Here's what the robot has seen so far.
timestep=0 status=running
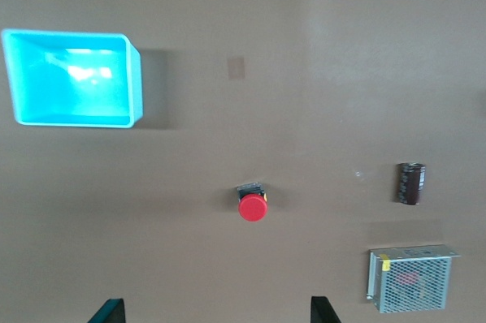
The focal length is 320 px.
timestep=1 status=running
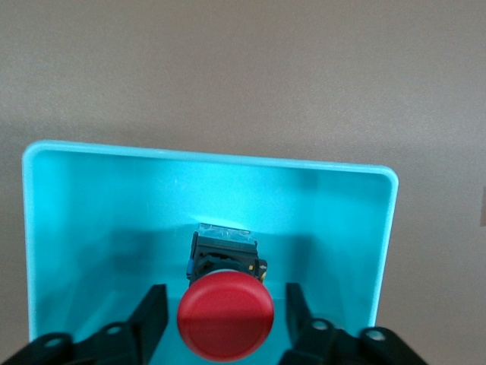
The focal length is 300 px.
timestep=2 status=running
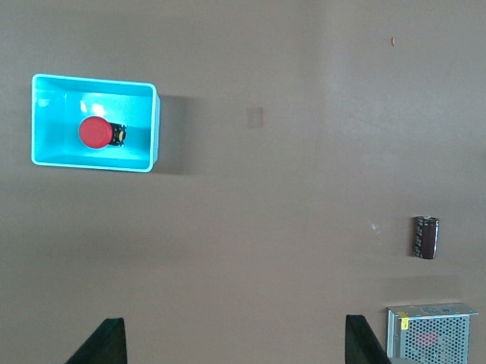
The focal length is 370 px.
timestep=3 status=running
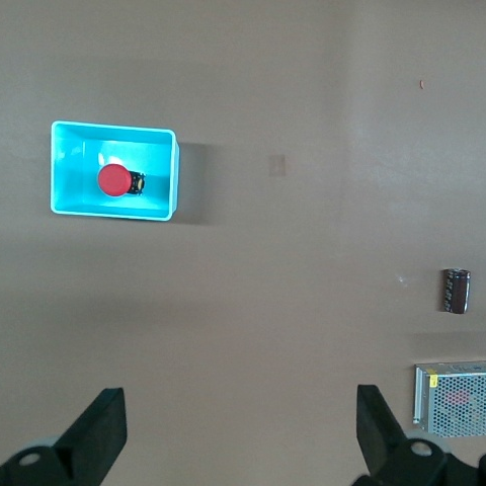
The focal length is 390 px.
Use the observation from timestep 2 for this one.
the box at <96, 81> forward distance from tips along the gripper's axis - 29.4 centimeters
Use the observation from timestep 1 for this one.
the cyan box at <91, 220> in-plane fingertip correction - left 6.9 centimeters / up 4.5 centimeters
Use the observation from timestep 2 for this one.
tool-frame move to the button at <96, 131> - left 18.6 centimeters / up 10.0 centimeters / forward 28.5 centimeters
